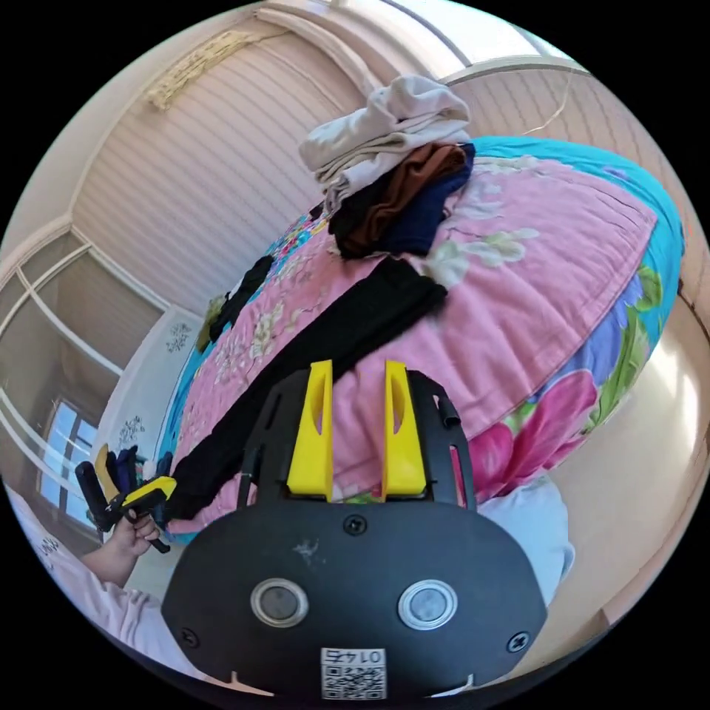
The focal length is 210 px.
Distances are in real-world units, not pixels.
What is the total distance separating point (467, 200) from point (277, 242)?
5.146ft

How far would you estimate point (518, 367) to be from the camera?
134mm

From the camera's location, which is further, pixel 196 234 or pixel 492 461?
pixel 196 234

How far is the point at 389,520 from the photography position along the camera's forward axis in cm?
4.4

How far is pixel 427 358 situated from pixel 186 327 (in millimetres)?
2255

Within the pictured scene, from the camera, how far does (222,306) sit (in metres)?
1.256

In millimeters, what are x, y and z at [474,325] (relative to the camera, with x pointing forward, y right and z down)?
(165, 105, -33)

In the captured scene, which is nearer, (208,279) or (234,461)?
(234,461)

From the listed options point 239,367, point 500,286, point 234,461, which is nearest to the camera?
point 500,286

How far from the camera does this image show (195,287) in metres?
1.604

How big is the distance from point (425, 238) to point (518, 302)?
0.533 ft

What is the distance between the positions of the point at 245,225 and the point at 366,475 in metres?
2.020

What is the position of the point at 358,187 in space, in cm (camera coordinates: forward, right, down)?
(22.2, 0.3, -23.5)

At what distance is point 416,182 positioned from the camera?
0.730 feet

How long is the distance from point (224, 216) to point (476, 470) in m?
2.125

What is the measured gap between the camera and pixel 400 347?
7.83 inches

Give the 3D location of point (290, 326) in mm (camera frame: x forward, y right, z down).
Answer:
(385, -126, -68)

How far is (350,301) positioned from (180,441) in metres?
0.937

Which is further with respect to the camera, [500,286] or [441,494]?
[500,286]

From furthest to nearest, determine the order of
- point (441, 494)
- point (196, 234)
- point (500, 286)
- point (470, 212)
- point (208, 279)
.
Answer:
point (208, 279), point (196, 234), point (470, 212), point (500, 286), point (441, 494)

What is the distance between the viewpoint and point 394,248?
0.916 ft

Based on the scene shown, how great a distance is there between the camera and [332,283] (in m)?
0.366

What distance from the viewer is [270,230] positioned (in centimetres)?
151.5
